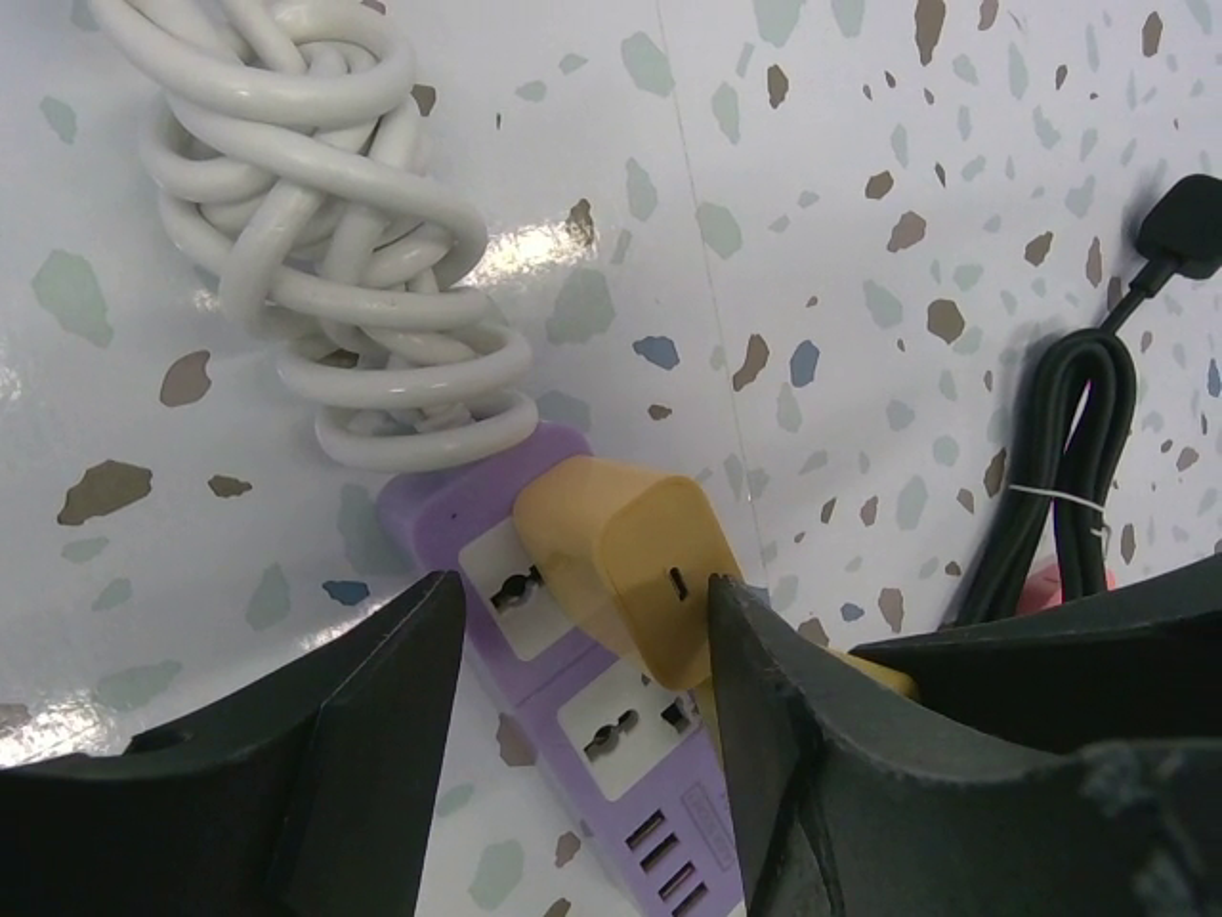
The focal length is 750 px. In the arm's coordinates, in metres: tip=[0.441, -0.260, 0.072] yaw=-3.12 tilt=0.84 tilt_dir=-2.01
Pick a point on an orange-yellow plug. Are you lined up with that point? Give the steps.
Orange-yellow plug: pixel (640, 564)
Where the gripper would land, going straight down: (582, 587)
Offset right in the picture ≈ 0.007 m
Offset up in the picture ≈ 0.007 m
Picture right, in the arm's axes = (cos(yaw), sin(yaw)) = (cos(-3.12), sin(-3.12)) = (-1.000, -0.022)
Picture up, in the arm's axes = (-sin(yaw), cos(yaw)) = (0.022, -1.000)
Move = offset right × picture right + offset up × picture up = 0.007 × (-1.000, -0.022) + 0.007 × (0.022, -1.000) = (-0.007, -0.007) m
Goal = tip + move = (0.441, -0.260) + (-0.007, -0.007) = (0.434, -0.267) m
Distance to move = √((-0.007)² + (-0.007)²) = 0.010 m
Lined up (within 0.02 m)? 0.010 < 0.02, so yes
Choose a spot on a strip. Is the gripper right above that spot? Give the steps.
Strip: pixel (449, 516)
Where the gripper would land, going straight down: (582, 587)
Offset right in the picture ≈ -0.019 m
Offset up in the picture ≈ 0.011 m
Picture right, in the arm's axes = (cos(yaw), sin(yaw)) = (cos(-3.12), sin(-3.12)) = (-1.000, -0.022)
Picture up, in the arm's axes = (-sin(yaw), cos(yaw)) = (0.022, -1.000)
Move = offset right × picture right + offset up × picture up = -0.019 × (-1.000, -0.022) + 0.011 × (0.022, -1.000) = (0.019, -0.011) m
Goal = tip + move = (0.441, -0.260) + (0.019, -0.011) = (0.460, -0.271) m
Distance to move = √(0.019² + (-0.011)²) = 0.022 m
Lined up (within 0.02 m)? 0.022 ≥ 0.02, so no
